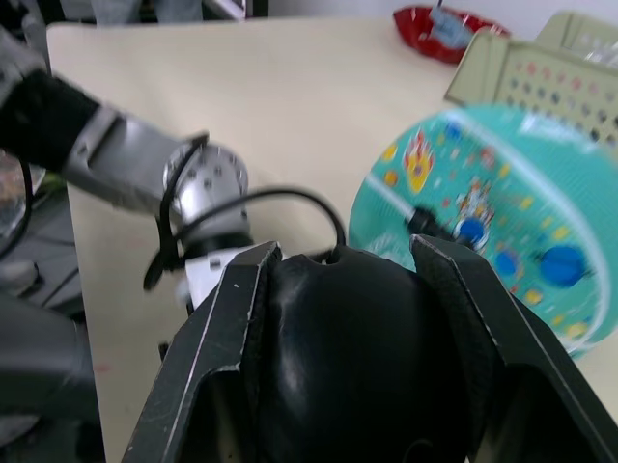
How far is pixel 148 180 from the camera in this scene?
25.4cm

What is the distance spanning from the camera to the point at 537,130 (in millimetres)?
203

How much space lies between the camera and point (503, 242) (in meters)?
0.20

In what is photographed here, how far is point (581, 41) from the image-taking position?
0.60 metres

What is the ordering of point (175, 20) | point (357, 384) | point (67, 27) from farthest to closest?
point (175, 20) > point (67, 27) > point (357, 384)

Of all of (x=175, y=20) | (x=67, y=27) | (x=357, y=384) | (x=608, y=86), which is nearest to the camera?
(x=357, y=384)

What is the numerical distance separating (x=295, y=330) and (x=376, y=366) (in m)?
0.02

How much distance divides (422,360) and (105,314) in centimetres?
27.0

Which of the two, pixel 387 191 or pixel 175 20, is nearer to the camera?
pixel 387 191

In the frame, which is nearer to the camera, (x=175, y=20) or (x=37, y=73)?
(x=37, y=73)

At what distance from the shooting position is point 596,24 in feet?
1.93

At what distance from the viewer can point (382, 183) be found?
248 mm

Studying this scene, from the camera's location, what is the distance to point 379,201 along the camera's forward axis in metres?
0.25

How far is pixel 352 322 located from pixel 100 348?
0.814ft

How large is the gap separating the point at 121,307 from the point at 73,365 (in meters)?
0.21

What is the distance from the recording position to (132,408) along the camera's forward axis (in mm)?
230

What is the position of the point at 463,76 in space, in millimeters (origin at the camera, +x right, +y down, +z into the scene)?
(225, -216, 538)

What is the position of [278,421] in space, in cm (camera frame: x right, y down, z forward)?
(-0.5, 3.3, 6.3)

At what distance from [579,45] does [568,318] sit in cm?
62.3

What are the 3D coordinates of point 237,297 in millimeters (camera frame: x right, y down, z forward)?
(-13, 13, 70)

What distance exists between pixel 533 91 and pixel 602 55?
0.23 m

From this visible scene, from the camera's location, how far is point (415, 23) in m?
0.75

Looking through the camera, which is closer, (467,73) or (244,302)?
(244,302)
